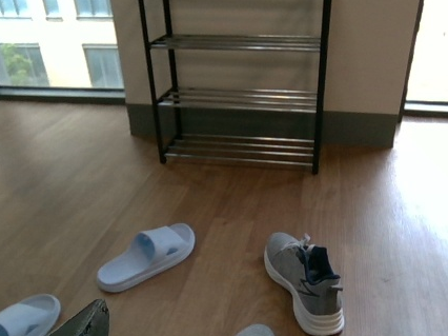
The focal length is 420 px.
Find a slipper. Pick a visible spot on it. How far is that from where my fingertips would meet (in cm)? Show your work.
Where the fingertips would meet: pixel (280, 313), depth ≈ 10.0 cm
Slipper: pixel (156, 251), depth ≈ 86.5 cm
Ahead = object depth - fingertip depth = 86.5 - 10.0 = 76.5 cm
Right of the fingertips ≈ -19.7 cm
Down from the fingertips ≈ 4.3 cm
Distance = sqrt(ahead^2 + right^2 + down^2) = sqrt(76.5^2 + (-19.7)^2 + 4.3^2) = 79.1 cm
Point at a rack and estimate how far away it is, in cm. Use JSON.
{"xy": [298, 98], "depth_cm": 136.2}
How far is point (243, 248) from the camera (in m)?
0.99
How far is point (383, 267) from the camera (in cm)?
92.0
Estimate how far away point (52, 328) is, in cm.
79.0
